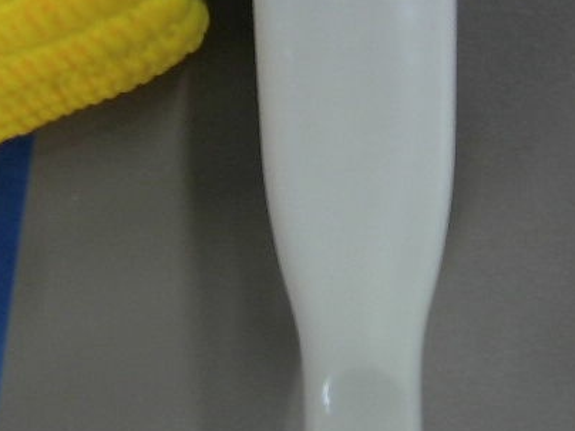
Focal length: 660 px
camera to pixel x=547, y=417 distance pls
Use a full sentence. Along the camera's viewing axis, pixel x=547, y=417 is 7.7 inches out.
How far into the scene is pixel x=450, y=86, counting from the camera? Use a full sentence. Along the camera's viewing axis, pixel x=450, y=86 is 4.7 inches out.
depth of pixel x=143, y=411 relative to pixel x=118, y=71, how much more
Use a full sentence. The camera's distance to pixel x=143, y=411 is greater than its distance to pixel x=118, y=71 by 1.9 inches.
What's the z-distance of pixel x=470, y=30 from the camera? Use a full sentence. Looking through the camera, pixel x=470, y=30 is about 6.8 inches away.
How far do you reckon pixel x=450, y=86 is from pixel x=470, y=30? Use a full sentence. The estimated distance from pixel x=470, y=30 to pixel x=450, y=86 is 2.5 inches.
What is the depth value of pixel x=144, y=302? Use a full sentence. Relative to the camera, pixel x=144, y=302 sits at a depth of 7.6 inches.
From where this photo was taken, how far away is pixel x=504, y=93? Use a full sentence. The photo places pixel x=504, y=93 at a depth of 6.9 inches.
